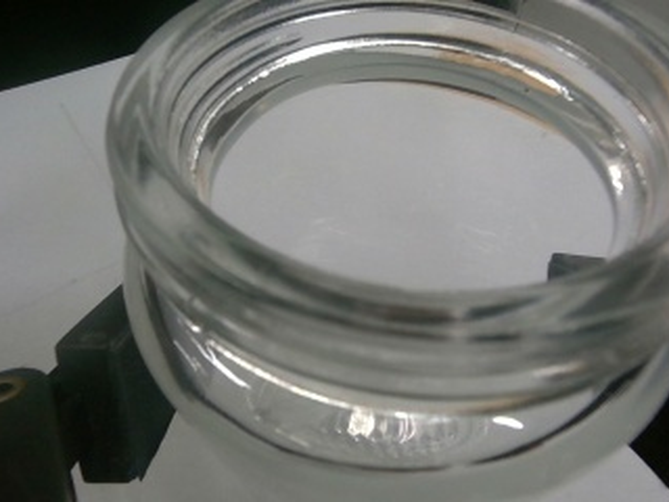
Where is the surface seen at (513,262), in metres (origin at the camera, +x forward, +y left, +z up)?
(0.253, -0.100, -0.006)

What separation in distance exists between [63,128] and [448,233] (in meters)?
0.302

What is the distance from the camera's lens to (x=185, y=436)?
195 millimetres

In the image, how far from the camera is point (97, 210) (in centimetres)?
29.1

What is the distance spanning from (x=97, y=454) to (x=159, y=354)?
0.056 feet

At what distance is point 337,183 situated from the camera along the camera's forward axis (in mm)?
282

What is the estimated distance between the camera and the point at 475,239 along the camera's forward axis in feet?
0.857

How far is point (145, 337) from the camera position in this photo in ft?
0.240

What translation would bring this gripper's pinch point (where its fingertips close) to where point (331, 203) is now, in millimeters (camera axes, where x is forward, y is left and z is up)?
(158, 11, 34)

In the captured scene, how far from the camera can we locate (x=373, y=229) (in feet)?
0.857

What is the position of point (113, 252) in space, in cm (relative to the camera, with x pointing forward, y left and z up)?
(26.8, 13.0, -0.1)

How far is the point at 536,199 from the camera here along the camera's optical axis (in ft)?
0.932

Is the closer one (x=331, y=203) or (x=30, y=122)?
(x=331, y=203)

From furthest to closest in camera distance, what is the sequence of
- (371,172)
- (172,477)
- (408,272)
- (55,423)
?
(371,172) → (408,272) → (172,477) → (55,423)

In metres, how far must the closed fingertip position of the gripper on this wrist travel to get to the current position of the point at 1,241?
0.266

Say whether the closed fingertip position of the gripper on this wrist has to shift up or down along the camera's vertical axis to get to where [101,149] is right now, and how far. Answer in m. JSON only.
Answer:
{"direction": "up", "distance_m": 0.081}

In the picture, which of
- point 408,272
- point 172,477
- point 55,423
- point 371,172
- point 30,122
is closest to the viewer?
point 55,423

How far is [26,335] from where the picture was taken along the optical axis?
0.755 ft

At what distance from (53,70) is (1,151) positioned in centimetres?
14.0

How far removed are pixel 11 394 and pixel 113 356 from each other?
0.013 meters

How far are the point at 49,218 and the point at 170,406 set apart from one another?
10.24 inches

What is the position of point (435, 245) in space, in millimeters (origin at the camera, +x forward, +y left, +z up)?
(257, -57, 3)

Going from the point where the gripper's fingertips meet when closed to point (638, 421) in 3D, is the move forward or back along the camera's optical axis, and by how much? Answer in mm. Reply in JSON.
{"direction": "back", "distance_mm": 42}

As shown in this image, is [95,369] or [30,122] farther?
[30,122]

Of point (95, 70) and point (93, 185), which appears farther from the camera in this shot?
point (95, 70)

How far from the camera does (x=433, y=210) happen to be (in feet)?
0.898

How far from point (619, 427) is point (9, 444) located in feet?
0.277
